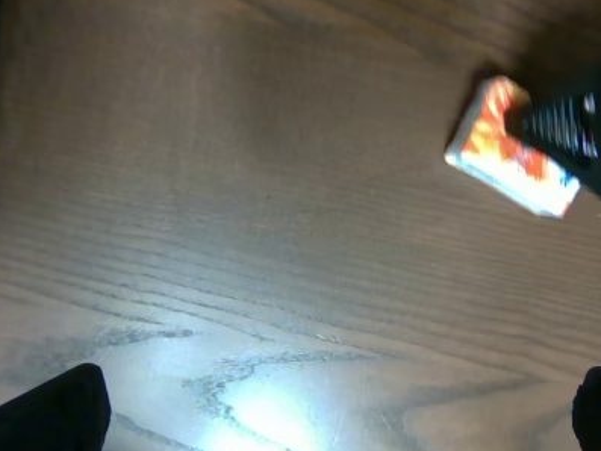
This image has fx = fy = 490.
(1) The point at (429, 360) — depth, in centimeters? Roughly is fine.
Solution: Approximately 30 cm.
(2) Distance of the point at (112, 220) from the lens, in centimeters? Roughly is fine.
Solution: That's 28 cm.
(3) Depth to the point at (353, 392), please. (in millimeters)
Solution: Estimated at 301 mm.
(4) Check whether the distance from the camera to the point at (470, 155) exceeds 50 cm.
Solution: no
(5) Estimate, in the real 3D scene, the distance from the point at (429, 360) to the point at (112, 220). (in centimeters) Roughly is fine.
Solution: That's roughly 21 cm.
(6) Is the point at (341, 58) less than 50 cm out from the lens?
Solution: yes
